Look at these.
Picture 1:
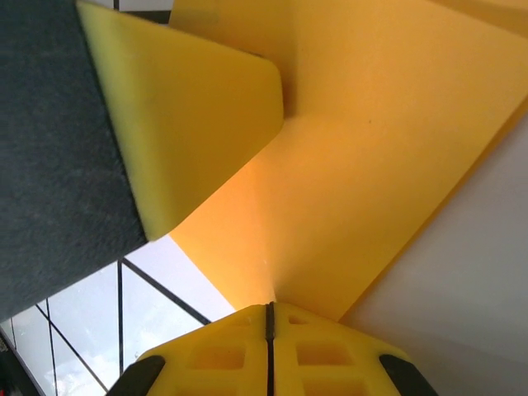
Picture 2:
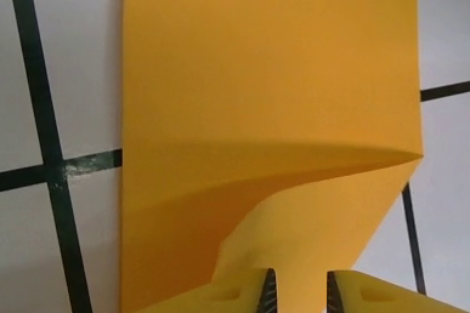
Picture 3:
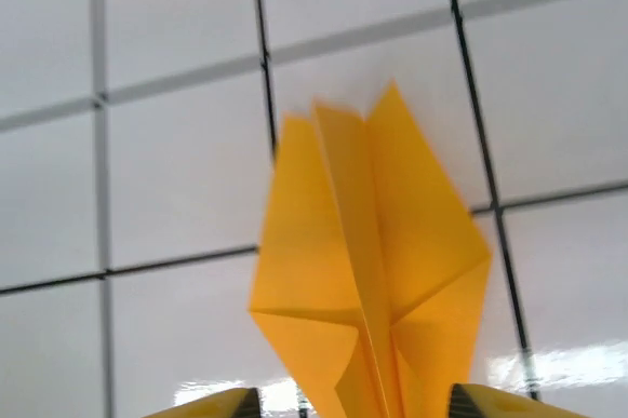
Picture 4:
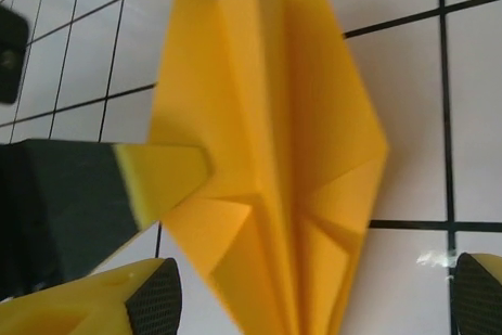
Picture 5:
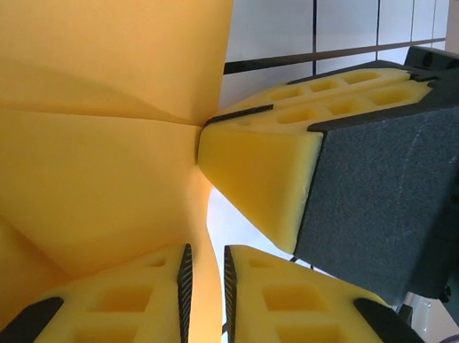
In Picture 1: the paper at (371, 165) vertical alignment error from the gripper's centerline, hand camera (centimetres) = up by 5
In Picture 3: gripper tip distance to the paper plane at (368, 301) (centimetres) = 9
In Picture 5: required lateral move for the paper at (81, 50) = left
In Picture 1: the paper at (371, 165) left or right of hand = right
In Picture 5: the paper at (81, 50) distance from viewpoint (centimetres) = 8
